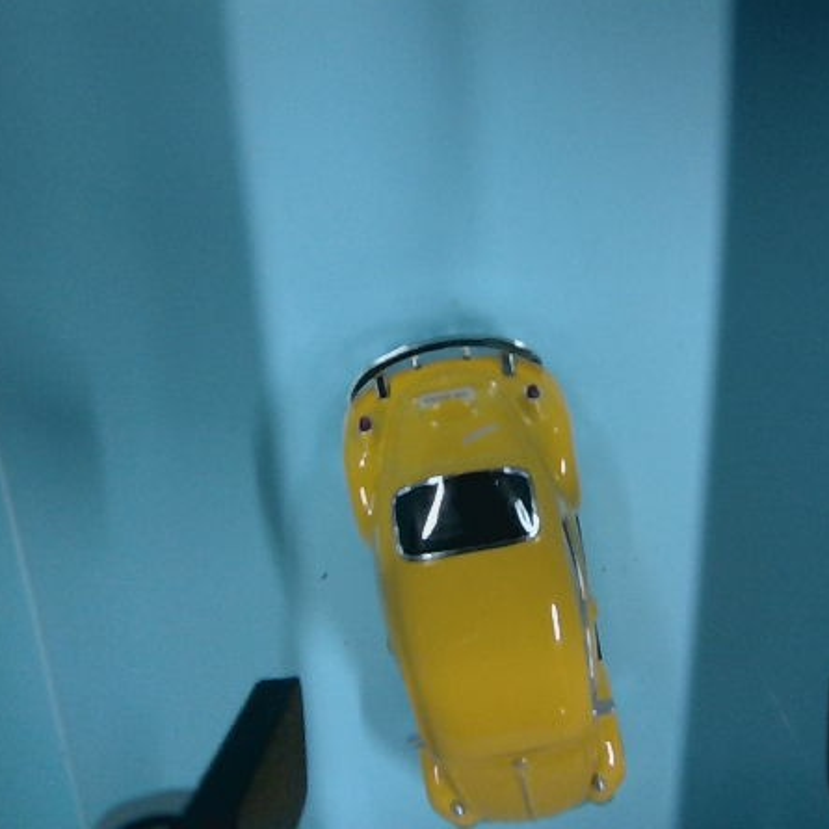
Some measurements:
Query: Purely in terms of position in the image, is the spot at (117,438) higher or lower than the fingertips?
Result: Higher
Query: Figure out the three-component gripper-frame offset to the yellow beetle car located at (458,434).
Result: Left 0.019 m, up 0.046 m, forward 0.014 m
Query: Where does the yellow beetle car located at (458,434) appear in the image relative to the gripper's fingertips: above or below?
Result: Above
